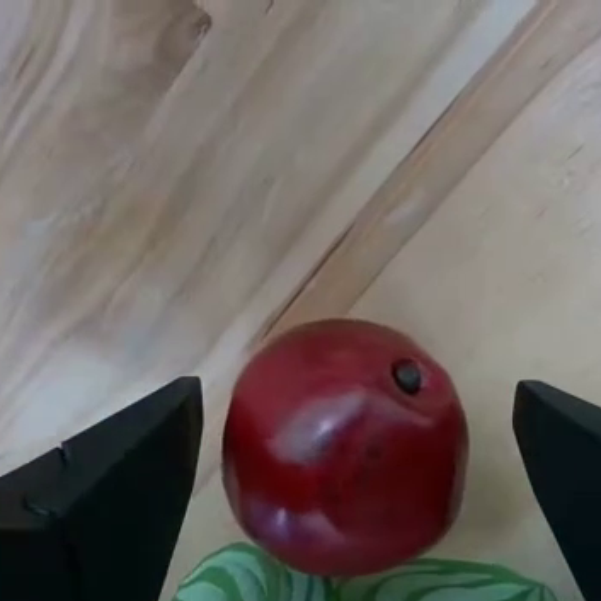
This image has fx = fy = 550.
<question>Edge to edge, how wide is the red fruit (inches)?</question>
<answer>To grasp the red fruit, the gripper must open about 1.8 inches.</answer>
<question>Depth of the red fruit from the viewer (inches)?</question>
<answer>The red fruit has a depth from the camera of 3.6 inches.</answer>
